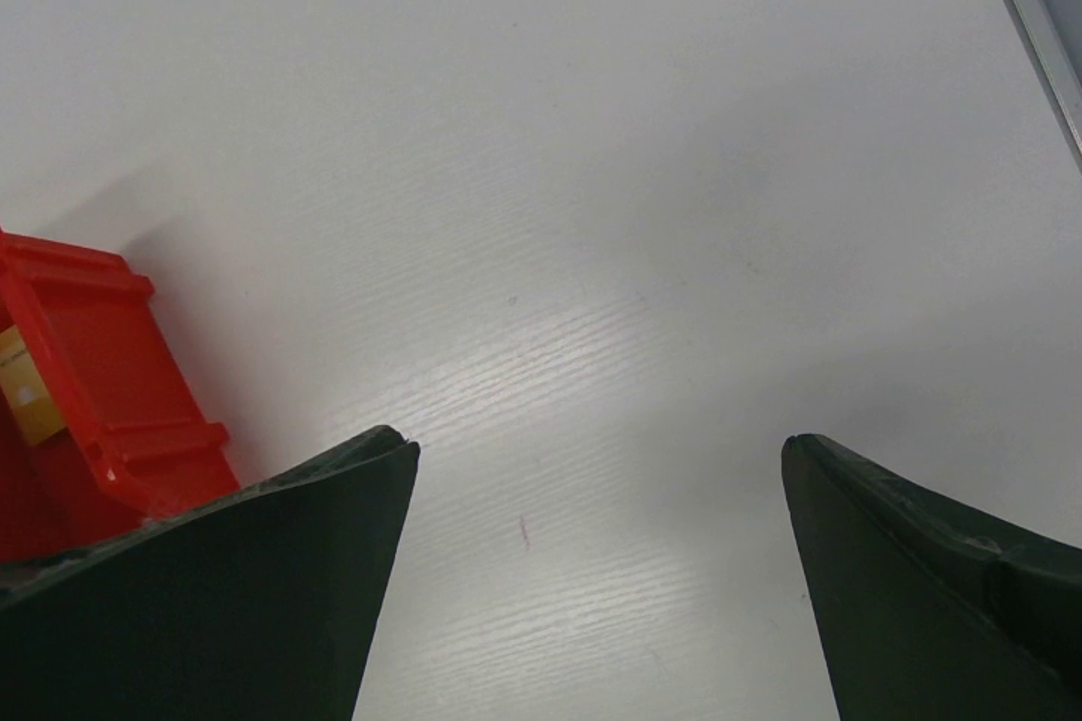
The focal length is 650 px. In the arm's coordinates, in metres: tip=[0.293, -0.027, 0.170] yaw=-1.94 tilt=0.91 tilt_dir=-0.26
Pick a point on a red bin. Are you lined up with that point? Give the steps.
Red bin: at (131, 466)
Where the gripper would land if lowered straight down: (648, 404)
Gap right in the image ≈ -0.213 m
Gap up in the image ≈ -0.026 m
Image right, in the arm's axes = (cos(yaw), sin(yaw)) = (cos(-1.94), sin(-1.94)) = (-0.361, -0.933)
Image up, in the arm's axes = (-sin(yaw), cos(yaw)) = (0.933, -0.361)
Move = gap right * image right + gap up * image up = -0.213 * (-0.361, -0.933) + (-0.026) * (0.933, -0.361) = (0.053, 0.208) m
Goal = tip + move = (0.293, -0.027) + (0.053, 0.208) = (0.346, 0.181) m
Distance to move = sqrt(0.053^2 + 0.208^2) = 0.215 m
Lined up (within 0.02 m)? 0.215 >= 0.02, so no
